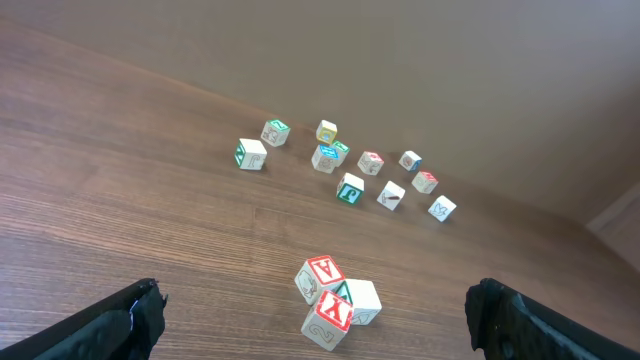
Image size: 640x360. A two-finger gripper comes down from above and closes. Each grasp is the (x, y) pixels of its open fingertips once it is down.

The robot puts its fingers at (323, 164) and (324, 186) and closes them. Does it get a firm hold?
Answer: No

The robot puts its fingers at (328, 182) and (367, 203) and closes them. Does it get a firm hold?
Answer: Yes

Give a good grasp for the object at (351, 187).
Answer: [[331, 185], [363, 199]]

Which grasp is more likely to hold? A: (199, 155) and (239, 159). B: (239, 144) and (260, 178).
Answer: B

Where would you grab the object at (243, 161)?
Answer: [[224, 155], [269, 163]]

